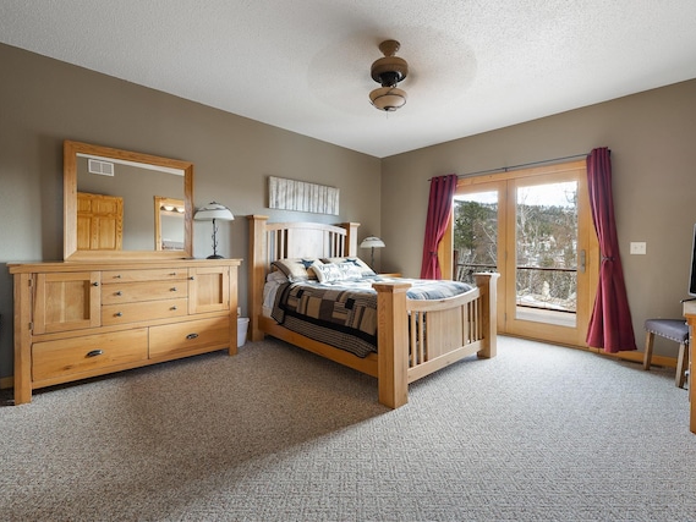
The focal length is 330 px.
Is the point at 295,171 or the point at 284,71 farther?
the point at 295,171

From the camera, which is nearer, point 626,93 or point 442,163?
point 626,93

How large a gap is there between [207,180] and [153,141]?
1.94ft

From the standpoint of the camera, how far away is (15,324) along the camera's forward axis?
2208 millimetres

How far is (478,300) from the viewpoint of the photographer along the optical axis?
10.5 ft

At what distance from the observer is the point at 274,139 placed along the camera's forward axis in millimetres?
4096

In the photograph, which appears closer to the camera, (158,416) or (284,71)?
(158,416)

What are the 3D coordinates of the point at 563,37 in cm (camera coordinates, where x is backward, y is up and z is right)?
(-233, 158, 152)

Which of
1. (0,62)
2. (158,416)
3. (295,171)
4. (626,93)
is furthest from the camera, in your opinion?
(295,171)

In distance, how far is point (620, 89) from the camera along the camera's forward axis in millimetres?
3123

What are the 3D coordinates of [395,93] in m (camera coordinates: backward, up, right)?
(-2.45, 1.25, 0.35)

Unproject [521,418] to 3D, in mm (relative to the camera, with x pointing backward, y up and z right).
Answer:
(-2092, -1000, 1100)

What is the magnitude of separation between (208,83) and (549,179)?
374 centimetres

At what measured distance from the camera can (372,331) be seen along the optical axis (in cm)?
243

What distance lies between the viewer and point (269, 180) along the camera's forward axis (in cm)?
403

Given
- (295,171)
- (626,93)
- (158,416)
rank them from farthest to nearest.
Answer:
(295,171) → (626,93) → (158,416)

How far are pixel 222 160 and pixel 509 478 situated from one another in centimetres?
370

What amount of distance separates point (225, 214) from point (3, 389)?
215 centimetres

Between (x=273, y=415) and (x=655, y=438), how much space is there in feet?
7.33

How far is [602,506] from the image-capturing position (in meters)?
1.37

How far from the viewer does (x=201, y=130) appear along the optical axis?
3496 mm

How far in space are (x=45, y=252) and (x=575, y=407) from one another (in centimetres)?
416

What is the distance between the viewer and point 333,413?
2.15 metres
